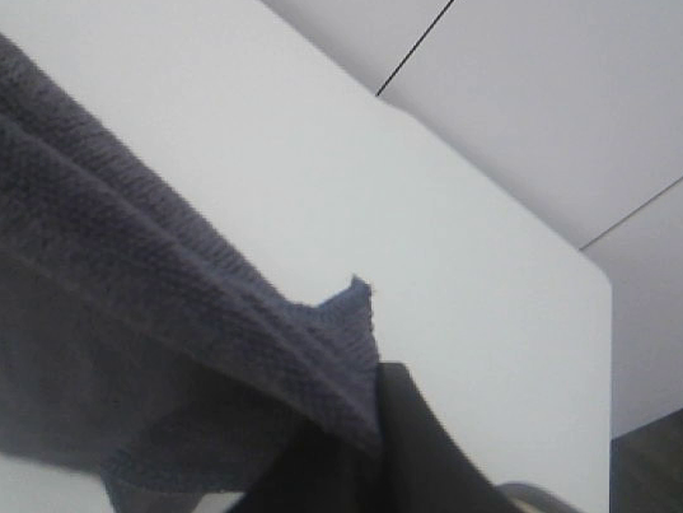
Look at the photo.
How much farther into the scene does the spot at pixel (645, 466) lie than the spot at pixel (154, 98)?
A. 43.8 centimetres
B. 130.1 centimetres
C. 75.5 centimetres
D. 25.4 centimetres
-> B
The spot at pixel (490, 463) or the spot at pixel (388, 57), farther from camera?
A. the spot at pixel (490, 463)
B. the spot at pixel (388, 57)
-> B
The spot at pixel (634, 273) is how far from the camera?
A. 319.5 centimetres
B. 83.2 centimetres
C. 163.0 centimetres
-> B
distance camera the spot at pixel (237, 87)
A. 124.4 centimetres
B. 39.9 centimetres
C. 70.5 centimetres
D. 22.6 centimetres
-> C
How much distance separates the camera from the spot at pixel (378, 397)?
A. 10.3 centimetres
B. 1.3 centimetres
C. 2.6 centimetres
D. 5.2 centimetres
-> A
